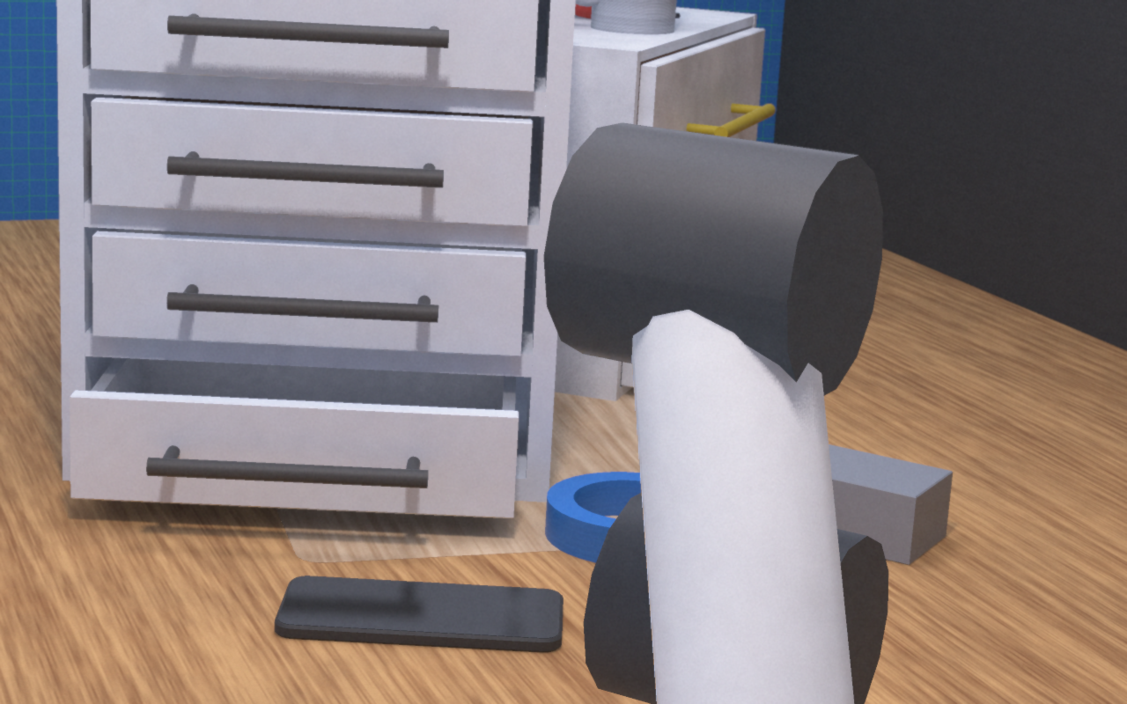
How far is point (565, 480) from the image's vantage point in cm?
130.1

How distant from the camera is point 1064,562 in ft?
4.183

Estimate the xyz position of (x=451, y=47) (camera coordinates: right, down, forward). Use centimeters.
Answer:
(-6.8, -18.5, 124.2)

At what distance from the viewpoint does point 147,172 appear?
4.132 feet

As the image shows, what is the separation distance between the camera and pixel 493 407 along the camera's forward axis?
1.424m

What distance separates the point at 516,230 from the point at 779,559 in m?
0.609

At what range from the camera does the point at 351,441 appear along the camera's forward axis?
123.6cm

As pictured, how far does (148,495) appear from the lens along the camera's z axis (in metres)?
1.243

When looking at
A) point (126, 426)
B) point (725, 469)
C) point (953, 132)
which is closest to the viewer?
point (725, 469)

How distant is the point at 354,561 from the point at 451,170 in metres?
0.248

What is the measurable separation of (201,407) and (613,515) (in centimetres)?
27.4

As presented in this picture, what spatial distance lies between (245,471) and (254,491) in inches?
1.69

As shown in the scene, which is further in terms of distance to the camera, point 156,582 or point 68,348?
point 68,348

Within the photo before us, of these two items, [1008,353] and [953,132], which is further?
[953,132]

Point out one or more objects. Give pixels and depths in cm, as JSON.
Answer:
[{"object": "phone", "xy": [421, 614], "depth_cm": 111.9}]

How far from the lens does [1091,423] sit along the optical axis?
1.575 metres

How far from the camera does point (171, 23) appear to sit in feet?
3.940

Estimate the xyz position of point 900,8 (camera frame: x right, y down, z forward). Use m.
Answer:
(0.349, -0.356, 2.114)
